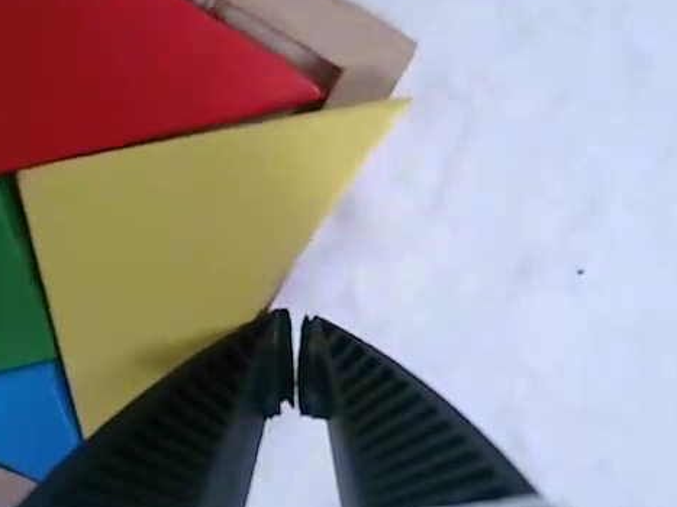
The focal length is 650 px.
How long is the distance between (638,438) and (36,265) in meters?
0.137

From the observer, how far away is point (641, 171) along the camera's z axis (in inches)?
5.28

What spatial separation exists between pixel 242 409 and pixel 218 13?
6.6 cm

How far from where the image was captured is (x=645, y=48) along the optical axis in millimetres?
126

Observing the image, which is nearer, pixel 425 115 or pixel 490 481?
pixel 490 481

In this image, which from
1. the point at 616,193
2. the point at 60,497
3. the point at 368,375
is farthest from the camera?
the point at 616,193

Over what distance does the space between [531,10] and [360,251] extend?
0.055 metres

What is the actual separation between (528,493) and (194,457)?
4.4cm

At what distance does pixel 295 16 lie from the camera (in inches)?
4.28

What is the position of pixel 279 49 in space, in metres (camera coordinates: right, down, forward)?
(-0.010, -0.036, 0.114)

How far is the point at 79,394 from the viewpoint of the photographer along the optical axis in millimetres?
123

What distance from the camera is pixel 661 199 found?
0.137 meters

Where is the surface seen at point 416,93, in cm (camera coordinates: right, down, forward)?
(1.5, -3.0, 12.4)

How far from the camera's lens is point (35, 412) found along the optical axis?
12.3cm

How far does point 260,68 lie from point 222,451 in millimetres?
62

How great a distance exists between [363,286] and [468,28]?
0.176ft

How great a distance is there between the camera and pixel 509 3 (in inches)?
4.74

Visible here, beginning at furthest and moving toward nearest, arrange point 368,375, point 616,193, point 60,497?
point 616,193, point 368,375, point 60,497

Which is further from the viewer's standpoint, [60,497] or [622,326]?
[622,326]

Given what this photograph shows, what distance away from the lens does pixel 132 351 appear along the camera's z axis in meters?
0.122

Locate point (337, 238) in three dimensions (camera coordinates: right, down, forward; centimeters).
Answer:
(0.0, -0.3, 13.1)

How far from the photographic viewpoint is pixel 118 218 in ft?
0.373

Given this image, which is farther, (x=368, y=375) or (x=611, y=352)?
(x=611, y=352)
